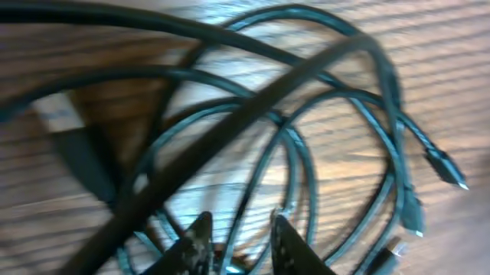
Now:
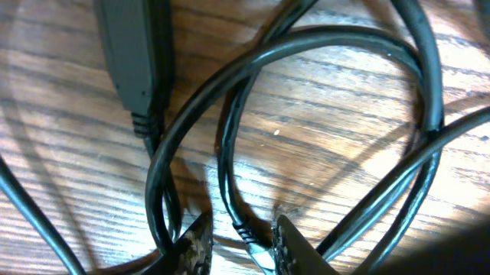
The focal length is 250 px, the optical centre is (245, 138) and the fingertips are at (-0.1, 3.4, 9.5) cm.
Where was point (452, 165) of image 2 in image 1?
[318, 155]
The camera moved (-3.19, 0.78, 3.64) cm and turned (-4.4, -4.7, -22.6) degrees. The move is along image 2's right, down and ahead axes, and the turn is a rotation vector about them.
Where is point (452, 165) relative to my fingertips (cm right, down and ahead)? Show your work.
Match in image 1: (318, 155)
Lens distortion: small
Without the rotation = (318, 155) rotated by (4.4, 4.7, 22.6) degrees = (331, 168)
Parallax in x = 331 − 452 = -121 px
Pixels from centre = 331 − 245 = 86 px
Depth = (focal length × move right − pixels from centre × move ahead) / parallax = (250 × (-3.19) − 86 × 3.64) / (-121) = (-797.5 − 313.04) / (-121) = -1110.54 / (-121) = 9.2 cm
Right of the camera = (x − centre x) × depth / focal length = (452 − 245) × 9.2 / 250 = 7.6 cm
Down from the camera = (y − centre y) × depth / focal length = (165 − 138) × 9.2 / 250 = 1.0 cm
From the fingertips = (right, down, depth) − fingertips = (7.6, 1.0, 9.2) − (-0.1, 3.4, 9.5) = (7.7, -2.4, -0.3) cm
Between the fingers? no
